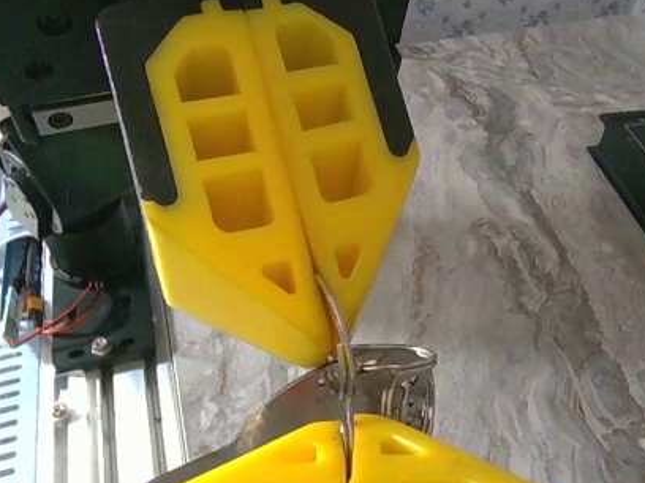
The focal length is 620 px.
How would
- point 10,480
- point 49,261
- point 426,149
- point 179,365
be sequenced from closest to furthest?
point 10,480
point 179,365
point 49,261
point 426,149

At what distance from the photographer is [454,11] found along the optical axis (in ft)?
2.594

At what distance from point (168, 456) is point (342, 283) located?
334 mm

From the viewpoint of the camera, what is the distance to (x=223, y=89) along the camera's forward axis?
0.384 feet

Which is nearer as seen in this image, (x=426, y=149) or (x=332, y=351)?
(x=332, y=351)

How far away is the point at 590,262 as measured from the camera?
50.4 centimetres

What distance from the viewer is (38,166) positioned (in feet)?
1.242

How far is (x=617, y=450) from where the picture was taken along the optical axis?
0.398 metres

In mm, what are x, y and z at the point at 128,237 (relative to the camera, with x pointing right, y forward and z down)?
(-146, 471, -3)

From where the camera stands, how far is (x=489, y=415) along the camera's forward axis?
1.360ft

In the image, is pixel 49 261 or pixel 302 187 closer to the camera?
pixel 302 187

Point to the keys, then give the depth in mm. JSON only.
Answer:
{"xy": [389, 385], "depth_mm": 114}

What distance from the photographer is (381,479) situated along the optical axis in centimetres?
7.4

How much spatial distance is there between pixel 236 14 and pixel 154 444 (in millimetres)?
350

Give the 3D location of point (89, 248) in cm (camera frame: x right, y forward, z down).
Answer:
(-16.6, 44.5, 0.5)

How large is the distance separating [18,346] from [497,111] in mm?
497

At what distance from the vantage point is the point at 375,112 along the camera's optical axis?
116mm

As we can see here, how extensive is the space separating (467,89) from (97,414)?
492 millimetres
